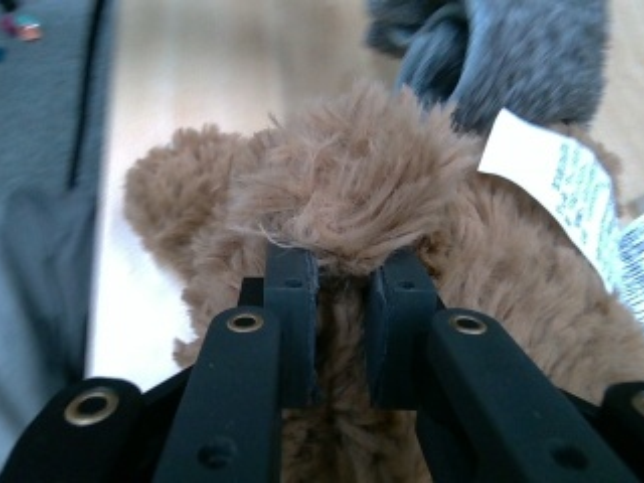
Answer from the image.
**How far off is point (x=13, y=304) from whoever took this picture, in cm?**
Close to 24.1 cm.

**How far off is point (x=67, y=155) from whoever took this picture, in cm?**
Close to 90.8 cm.

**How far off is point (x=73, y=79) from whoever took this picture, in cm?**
Close to 98.1 cm.

